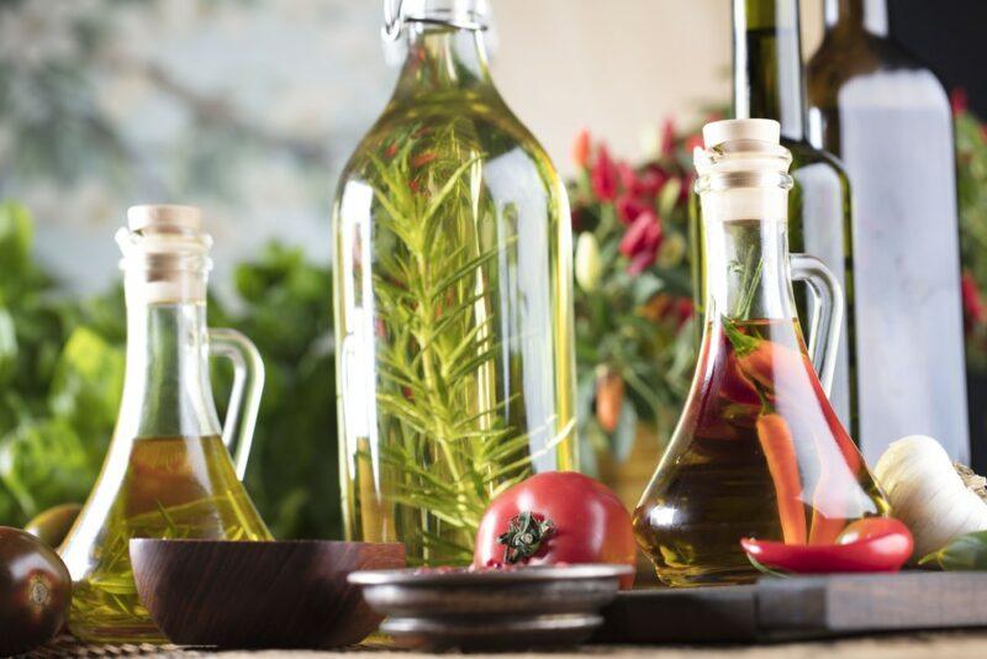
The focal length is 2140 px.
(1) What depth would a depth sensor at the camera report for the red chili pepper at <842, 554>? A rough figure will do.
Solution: 77 cm
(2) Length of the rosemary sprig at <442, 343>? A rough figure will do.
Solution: 19 cm
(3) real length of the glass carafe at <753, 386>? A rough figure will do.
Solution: 18 cm
